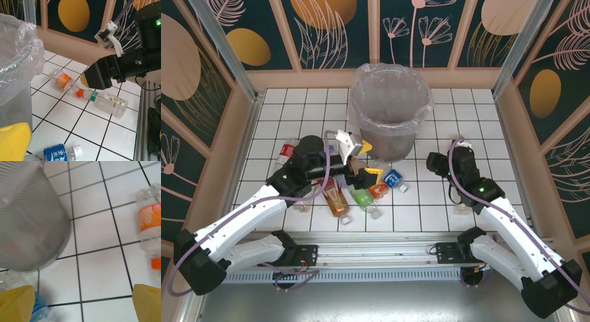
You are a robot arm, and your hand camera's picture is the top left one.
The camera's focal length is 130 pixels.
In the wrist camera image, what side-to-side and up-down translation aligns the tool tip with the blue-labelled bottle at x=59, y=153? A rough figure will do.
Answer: Left by 79 mm and down by 205 mm.
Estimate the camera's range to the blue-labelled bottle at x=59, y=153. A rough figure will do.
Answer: 296 mm.
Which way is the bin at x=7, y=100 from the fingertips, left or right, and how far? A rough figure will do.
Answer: Left by 125 mm.
